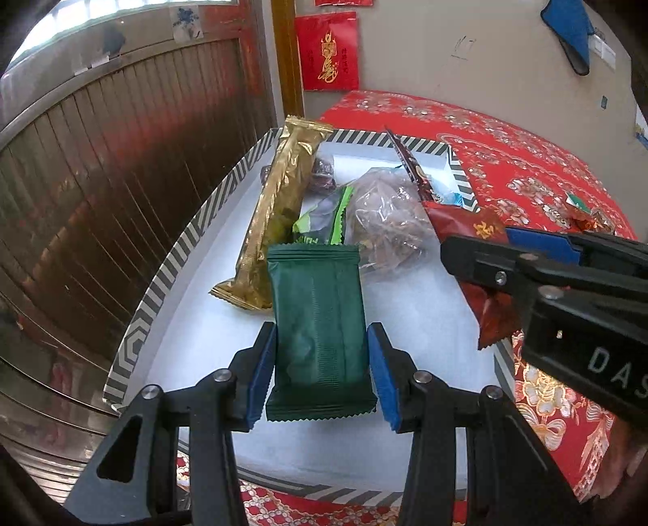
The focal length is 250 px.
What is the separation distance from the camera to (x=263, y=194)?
0.169 meters

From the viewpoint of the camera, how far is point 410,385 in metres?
0.075

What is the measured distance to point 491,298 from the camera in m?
0.087

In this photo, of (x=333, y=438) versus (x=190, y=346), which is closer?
(x=333, y=438)

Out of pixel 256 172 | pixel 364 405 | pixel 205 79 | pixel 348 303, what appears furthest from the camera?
pixel 205 79

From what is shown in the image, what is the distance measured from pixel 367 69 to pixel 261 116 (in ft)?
1.089

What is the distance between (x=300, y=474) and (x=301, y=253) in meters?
0.126

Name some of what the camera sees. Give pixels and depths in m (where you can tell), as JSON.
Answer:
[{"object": "dark green packet", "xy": [318, 324], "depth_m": 0.120}, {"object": "white tray", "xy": [195, 324], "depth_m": 0.159}, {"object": "light green packet", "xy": [324, 219], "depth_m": 0.163}, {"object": "clear bag", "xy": [385, 219]}, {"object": "brown slatted door", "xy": [122, 182], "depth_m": 0.265}, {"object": "gold bar", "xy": [280, 211], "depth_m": 0.168}]

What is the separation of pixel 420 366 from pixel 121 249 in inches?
16.09

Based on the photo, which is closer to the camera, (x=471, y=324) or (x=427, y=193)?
(x=471, y=324)

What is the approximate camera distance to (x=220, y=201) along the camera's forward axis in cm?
20.6

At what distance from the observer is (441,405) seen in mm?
62

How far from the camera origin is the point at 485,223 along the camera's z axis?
0.102 meters

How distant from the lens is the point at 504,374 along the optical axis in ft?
0.333

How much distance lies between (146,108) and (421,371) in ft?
1.489

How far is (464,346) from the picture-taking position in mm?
139

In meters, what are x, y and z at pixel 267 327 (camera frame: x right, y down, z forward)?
(-0.025, 0.028, 0.111)

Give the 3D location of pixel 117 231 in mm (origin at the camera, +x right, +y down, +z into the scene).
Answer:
(-305, -54, 278)
